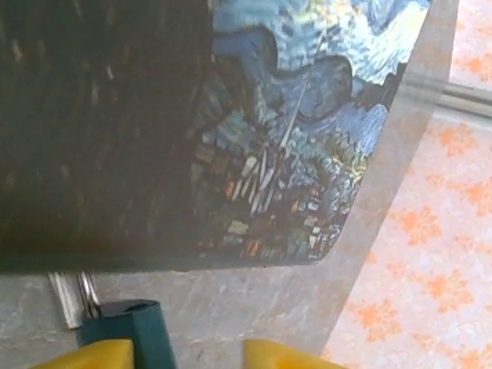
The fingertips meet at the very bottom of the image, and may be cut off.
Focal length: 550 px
What lateral and vertical jog brings the TCP onto the line toward the swirl-painted tin @ column 297, row 13? [mm] Answer: right: 18, up: 56
How far forward along the tool axis does the swirl-painted tin @ column 297, row 13 sit relative to the gripper's fingertips? [mm] Number only. Answer: 21
Tell me the gap between the fingertips and the small teal padlock @ column 145, row 365. [mm] Number only. Answer: 9
